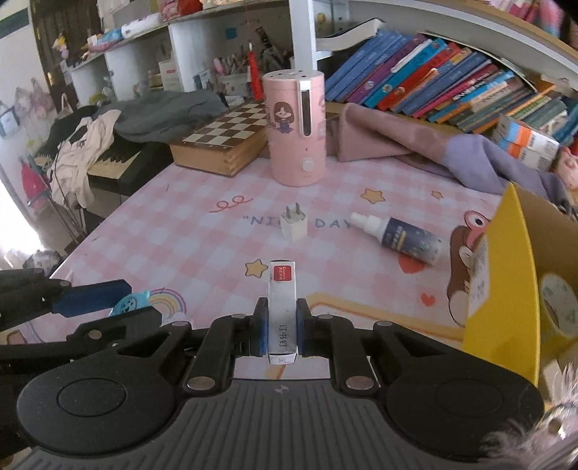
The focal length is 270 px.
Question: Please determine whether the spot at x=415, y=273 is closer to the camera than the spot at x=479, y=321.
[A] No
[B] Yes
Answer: [A] No

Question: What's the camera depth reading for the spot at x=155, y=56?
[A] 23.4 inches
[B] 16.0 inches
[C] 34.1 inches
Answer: [C] 34.1 inches

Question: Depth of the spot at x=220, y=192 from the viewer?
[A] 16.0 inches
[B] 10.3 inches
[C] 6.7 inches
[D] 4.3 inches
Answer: [A] 16.0 inches

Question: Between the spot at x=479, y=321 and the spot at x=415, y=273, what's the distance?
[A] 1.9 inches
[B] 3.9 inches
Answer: [B] 3.9 inches

